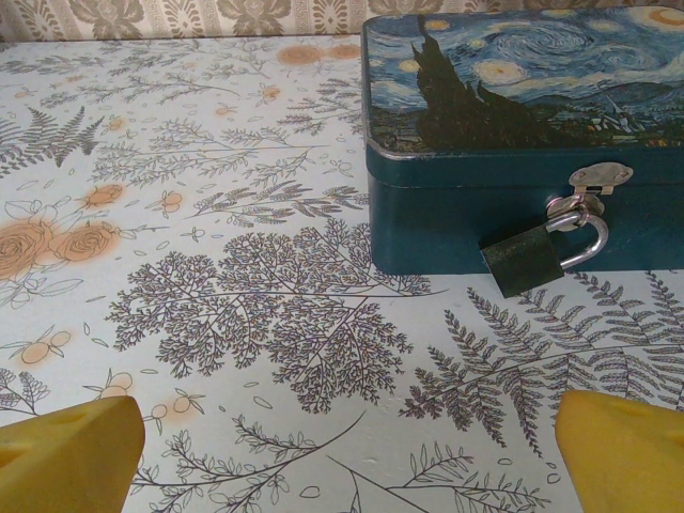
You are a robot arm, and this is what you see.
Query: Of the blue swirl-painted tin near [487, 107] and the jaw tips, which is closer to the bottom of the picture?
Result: the jaw tips
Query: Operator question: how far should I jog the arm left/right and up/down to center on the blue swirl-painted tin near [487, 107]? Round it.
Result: right: 0.06 m and up: 0.06 m
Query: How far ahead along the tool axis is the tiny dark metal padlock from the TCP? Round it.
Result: roughly 0.09 m
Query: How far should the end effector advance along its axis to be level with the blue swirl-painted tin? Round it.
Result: roughly 0.11 m
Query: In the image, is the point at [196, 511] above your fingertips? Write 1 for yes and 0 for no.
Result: 0
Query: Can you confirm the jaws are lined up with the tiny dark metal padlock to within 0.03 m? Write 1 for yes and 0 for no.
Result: 0
